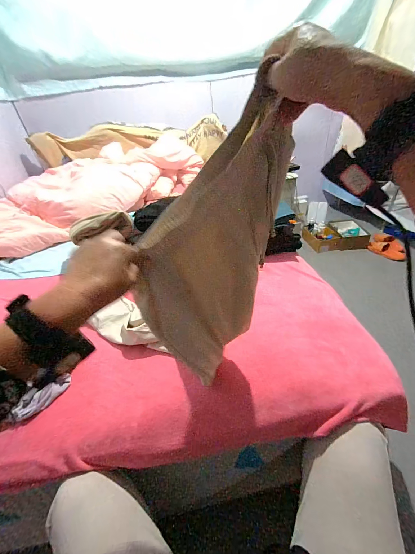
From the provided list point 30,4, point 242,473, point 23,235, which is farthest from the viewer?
point 30,4

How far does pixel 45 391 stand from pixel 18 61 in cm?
214.8

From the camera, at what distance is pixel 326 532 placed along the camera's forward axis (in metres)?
0.443

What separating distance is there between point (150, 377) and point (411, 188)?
593 mm

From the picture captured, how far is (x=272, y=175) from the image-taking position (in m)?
0.368

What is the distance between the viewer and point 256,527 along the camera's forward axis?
1.673 ft

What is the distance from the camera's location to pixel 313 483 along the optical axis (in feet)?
1.602

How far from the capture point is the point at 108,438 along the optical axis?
0.508 meters

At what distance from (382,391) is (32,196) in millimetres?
1632

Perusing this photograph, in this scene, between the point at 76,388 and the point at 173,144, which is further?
the point at 173,144

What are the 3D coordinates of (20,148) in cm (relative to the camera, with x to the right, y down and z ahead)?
(-134.3, -92.2, 180.4)

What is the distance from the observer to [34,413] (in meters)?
0.536

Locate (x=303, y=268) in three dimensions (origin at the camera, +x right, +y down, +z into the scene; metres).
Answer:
(0.346, -0.032, 0.905)

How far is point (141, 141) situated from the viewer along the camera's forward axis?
5.987 feet

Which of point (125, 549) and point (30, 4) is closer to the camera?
point (125, 549)

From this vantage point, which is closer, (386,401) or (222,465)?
(386,401)

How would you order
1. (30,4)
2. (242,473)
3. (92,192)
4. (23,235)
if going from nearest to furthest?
1. (242,473)
2. (23,235)
3. (92,192)
4. (30,4)

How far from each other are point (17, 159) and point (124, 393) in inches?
79.74

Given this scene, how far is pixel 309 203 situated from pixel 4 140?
2.337 meters

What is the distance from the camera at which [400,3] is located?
61.18 inches

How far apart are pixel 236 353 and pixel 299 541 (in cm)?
34.6

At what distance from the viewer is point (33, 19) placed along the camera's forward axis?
5.442 feet

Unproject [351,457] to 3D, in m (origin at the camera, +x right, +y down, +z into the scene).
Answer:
(0.270, 0.338, 0.470)
